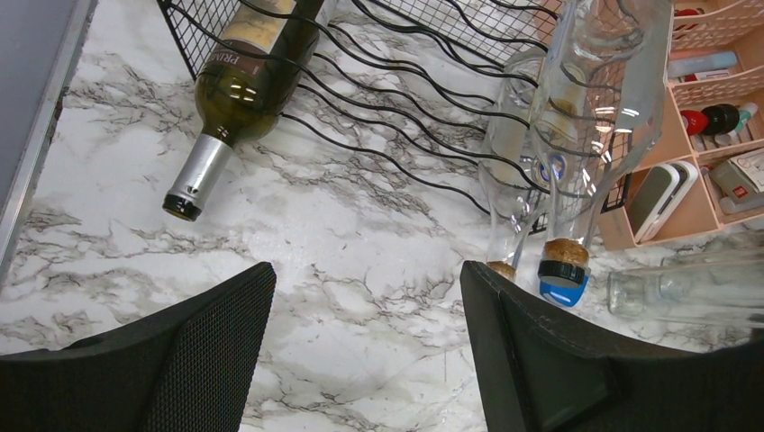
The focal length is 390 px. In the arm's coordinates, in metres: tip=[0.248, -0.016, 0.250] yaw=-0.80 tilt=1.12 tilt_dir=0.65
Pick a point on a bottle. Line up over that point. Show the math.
Bottle: at (245, 85)
Where the gripper would land: (314, 295)
Gap right in the picture: about -0.068 m
Gap up in the picture: about 0.164 m
Picture right, in the arm's axes = (cos(yaw), sin(yaw)) = (cos(-0.80), sin(-0.80)) = (0.697, -0.717)
Picture up, in the arm's axes = (-sin(yaw), cos(yaw)) = (0.717, 0.697)
Move = gap right * picture right + gap up * picture up = -0.068 * (0.697, -0.717) + 0.164 * (0.717, 0.697) = (0.070, 0.163) m
Goal = tip + move = (0.248, -0.016) + (0.070, 0.163) = (0.318, 0.147) m
Distance to move = sqrt(0.070^2 + 0.163^2) = 0.177 m
Lined up before moving (within 0.02 m)? 0.177 >= 0.02, so no
